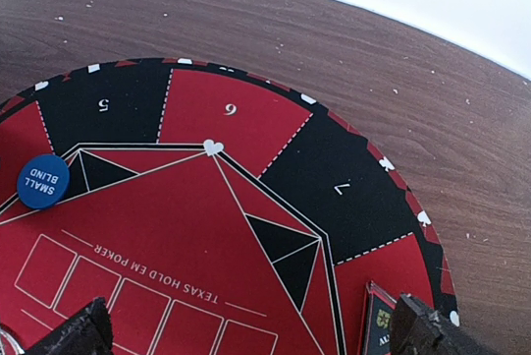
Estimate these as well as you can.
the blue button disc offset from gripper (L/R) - Left: 16.5 cm.
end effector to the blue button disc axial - 13.8 cm.
